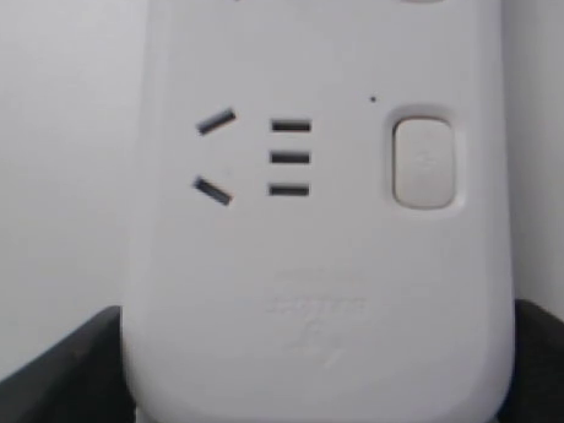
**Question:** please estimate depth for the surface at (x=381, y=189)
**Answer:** That's 4.3 inches.

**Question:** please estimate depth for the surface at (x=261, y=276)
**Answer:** That's 4.2 inches.

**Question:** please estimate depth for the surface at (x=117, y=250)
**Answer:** That's 5.6 inches.

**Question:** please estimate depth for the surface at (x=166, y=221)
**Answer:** That's 4.3 inches.

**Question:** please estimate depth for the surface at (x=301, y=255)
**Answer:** That's 4.2 inches.

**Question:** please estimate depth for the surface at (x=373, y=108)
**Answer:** That's 4.4 inches.

